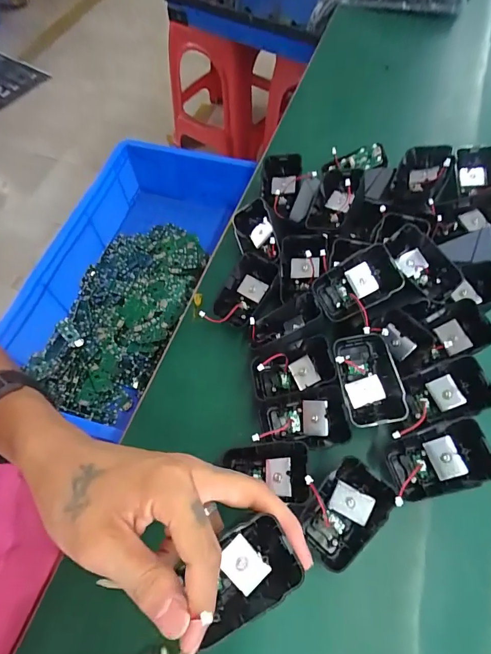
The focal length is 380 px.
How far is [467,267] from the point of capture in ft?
1.133

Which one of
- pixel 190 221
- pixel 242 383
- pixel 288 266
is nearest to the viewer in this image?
pixel 242 383

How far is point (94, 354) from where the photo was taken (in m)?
0.758

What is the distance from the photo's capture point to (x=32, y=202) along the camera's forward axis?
1605 millimetres

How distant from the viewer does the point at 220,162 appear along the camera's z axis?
0.857 m

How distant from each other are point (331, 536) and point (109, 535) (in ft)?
0.518

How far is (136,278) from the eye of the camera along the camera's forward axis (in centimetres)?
84.3

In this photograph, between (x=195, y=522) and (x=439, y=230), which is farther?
(x=439, y=230)

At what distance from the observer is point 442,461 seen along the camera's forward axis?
0.282 m

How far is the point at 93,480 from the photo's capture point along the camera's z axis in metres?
0.200

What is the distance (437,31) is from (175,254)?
0.678 metres

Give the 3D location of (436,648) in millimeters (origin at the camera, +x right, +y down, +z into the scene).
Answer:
(124, 209, 249)

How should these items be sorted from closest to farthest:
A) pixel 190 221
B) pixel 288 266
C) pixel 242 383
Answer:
pixel 242 383, pixel 288 266, pixel 190 221

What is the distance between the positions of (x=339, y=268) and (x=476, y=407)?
0.497 feet

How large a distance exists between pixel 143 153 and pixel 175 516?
2.942 ft

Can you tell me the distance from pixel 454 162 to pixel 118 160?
0.780 meters

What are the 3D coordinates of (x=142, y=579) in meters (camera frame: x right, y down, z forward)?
(-0.050, 0.122, 0.184)

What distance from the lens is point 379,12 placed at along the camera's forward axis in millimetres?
736

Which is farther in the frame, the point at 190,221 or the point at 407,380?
the point at 190,221

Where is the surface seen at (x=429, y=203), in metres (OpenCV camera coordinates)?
(0.179, -0.121, 0.374)

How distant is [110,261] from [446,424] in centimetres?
78.4

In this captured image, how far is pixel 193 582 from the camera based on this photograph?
0.180m

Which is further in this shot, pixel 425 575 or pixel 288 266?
pixel 288 266
